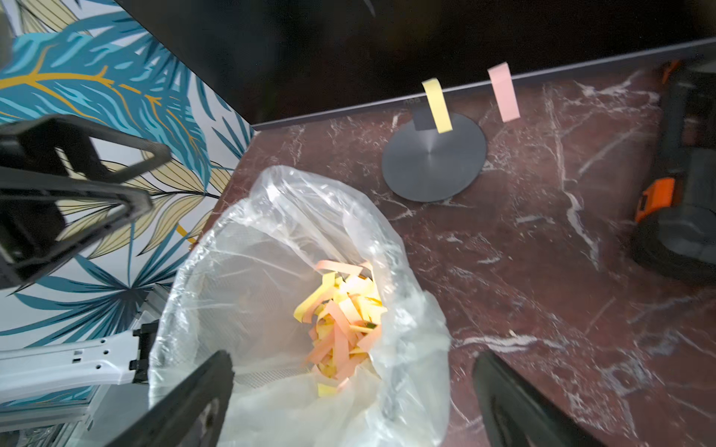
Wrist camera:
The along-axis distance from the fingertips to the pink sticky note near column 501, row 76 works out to 27.2 centimetres.
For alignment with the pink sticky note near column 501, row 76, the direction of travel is right.
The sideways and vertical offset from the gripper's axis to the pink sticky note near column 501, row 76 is 17.2 centimetres right and 9.6 centimetres up.
